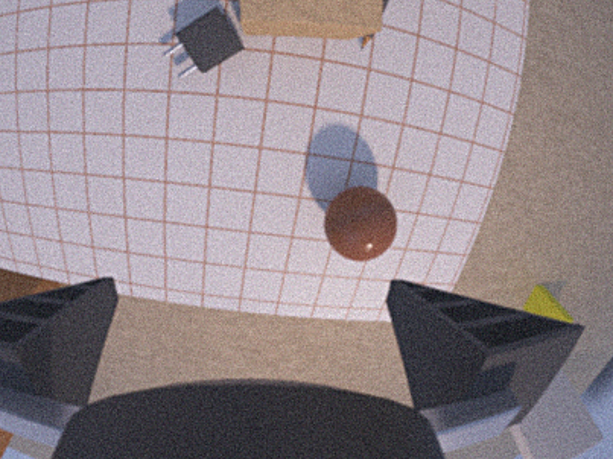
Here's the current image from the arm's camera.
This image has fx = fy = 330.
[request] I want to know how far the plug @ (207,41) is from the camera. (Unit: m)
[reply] 0.181
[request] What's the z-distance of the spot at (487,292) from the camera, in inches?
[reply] 65.1
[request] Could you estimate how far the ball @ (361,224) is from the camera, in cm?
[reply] 22.1
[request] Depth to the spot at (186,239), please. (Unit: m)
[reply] 0.267
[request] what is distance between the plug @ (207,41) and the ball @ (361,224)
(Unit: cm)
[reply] 15.7
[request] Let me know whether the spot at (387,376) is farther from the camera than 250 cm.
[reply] No.
